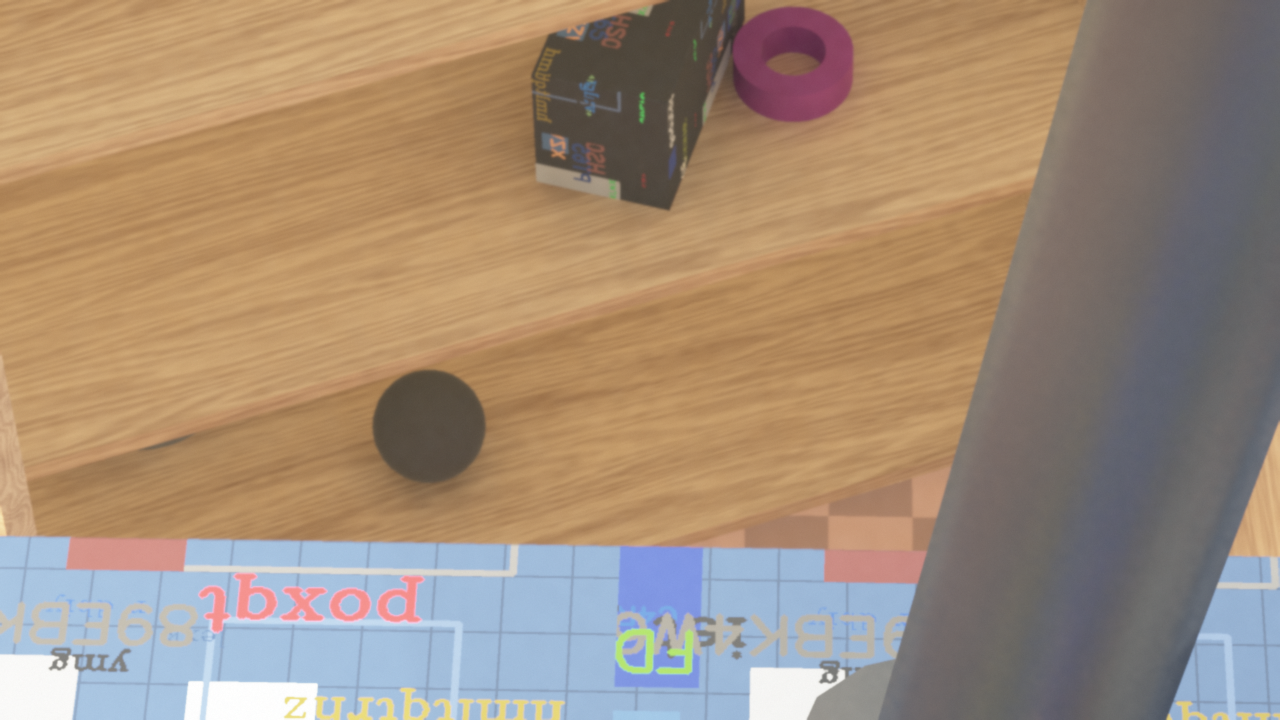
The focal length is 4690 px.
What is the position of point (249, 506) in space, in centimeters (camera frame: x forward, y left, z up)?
(239.5, 19.9, -7.5)

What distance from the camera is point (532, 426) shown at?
7.954 ft

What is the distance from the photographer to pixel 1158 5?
846 mm

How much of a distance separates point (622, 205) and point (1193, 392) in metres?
1.34

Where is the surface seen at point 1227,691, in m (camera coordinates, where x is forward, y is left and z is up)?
(1.332, -0.167, -0.094)

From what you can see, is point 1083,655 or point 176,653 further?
point 176,653

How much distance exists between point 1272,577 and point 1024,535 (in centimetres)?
40.4

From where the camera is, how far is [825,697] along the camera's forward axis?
113.5 centimetres

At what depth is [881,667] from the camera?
1125 millimetres

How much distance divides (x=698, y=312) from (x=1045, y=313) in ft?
5.08

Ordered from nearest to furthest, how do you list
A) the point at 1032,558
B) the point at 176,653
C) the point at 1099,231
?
the point at 1099,231
the point at 1032,558
the point at 176,653

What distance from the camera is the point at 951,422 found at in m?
2.42

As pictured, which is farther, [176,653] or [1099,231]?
[176,653]

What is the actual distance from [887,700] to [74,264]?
1220 mm

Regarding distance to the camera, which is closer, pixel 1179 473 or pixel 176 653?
pixel 1179 473

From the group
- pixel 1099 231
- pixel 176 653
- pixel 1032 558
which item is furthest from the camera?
pixel 176 653

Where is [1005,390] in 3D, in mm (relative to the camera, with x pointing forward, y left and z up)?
(948, -74, -6)

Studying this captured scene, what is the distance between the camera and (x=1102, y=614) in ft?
3.21

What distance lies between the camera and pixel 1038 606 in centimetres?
98.0

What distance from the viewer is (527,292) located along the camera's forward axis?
221.5 centimetres

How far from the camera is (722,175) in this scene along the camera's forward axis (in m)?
2.26

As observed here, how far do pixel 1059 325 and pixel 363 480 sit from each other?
59.20 inches

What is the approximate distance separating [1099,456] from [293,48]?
1138 mm
